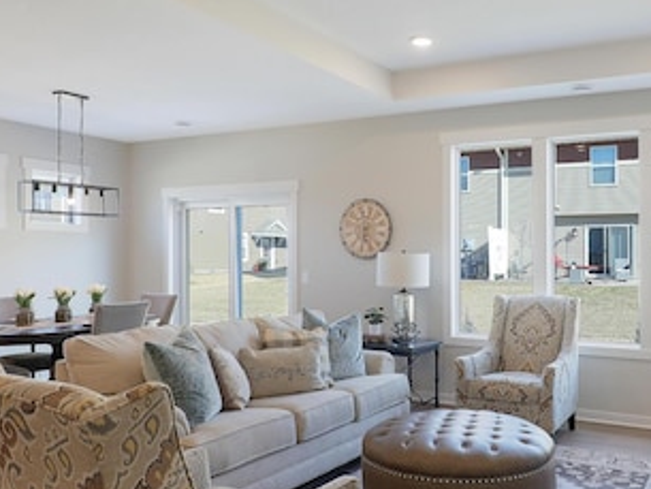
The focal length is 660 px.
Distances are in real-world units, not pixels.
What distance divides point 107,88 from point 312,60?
190cm

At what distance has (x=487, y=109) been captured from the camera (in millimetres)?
5578

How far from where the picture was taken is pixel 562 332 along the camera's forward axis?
478 centimetres

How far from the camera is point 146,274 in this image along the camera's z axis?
8.08 meters

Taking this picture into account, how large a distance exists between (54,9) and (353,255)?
3.38m

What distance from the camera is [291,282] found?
272 inches

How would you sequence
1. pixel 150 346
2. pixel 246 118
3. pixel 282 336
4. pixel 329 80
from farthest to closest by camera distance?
pixel 246 118 > pixel 329 80 > pixel 282 336 > pixel 150 346

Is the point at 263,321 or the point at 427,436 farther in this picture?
the point at 263,321

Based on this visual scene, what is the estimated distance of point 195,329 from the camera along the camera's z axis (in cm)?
399

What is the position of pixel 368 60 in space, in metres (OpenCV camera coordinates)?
(0.37, -1.47, 5.27)

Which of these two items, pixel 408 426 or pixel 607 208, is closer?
pixel 408 426

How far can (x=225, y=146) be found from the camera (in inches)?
292

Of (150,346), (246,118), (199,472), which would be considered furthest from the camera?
(246,118)

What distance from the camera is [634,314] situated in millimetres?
4975

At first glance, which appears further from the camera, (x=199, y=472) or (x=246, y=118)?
(x=246, y=118)

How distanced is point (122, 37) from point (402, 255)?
8.64 feet

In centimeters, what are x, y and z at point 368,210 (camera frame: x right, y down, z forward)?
(44, -32, 624)

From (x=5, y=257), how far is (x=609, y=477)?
6013mm

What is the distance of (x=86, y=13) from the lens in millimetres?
3887

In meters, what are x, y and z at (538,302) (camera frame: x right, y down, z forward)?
(1.69, 0.46, 4.97)

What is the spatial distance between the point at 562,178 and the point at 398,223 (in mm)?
1550

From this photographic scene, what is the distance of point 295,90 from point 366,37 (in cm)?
90

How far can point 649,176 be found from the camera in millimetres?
4849
